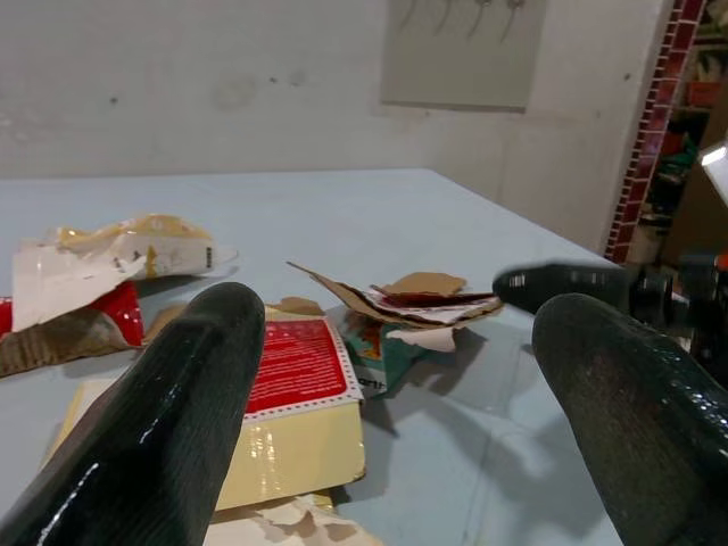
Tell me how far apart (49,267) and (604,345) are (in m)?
0.328

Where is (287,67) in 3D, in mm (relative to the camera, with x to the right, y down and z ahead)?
(-149, -362, 814)

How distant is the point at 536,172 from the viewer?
94.9 centimetres

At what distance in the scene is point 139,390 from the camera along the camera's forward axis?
6.1 centimetres

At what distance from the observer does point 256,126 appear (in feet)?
2.727

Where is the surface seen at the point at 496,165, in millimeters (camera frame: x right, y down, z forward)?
(249, -212, 920)

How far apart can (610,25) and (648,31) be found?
9.3cm

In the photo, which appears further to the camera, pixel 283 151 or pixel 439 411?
pixel 283 151

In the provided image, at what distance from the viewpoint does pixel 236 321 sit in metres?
0.083

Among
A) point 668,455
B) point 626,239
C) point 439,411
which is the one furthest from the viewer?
point 626,239

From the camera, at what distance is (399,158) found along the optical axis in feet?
2.872

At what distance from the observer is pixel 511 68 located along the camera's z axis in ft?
2.815

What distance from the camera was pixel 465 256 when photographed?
0.461 meters

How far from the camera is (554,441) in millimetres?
225

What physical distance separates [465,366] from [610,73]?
2.888ft

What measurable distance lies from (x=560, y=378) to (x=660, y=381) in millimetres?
28

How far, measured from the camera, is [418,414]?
0.239 metres

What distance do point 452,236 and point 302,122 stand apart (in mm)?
445

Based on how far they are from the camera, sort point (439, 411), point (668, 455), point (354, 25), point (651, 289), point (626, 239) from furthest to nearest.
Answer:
1. point (626, 239)
2. point (354, 25)
3. point (439, 411)
4. point (651, 289)
5. point (668, 455)

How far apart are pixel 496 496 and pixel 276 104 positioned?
77.8 centimetres

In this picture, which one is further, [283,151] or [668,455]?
[283,151]

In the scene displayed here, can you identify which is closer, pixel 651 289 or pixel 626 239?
pixel 651 289

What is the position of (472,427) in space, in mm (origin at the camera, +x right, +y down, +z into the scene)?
(51, 78, 232)
